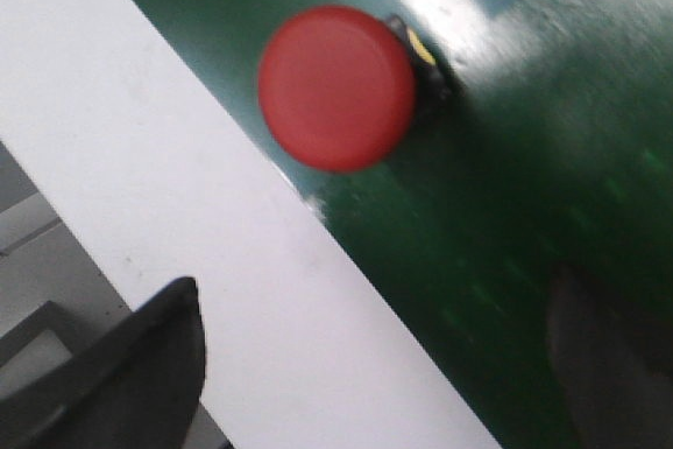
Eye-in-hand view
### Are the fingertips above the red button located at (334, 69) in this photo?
No.

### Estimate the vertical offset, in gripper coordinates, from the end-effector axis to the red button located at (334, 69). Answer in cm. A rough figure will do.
Move the gripper 5 cm up.

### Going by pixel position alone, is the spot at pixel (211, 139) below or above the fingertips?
The spot at pixel (211, 139) appears above the fingertips in the frame.

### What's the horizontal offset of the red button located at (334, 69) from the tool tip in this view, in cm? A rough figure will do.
1 cm left, more or less.

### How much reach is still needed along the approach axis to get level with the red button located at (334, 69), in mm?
Around 23 mm forward.

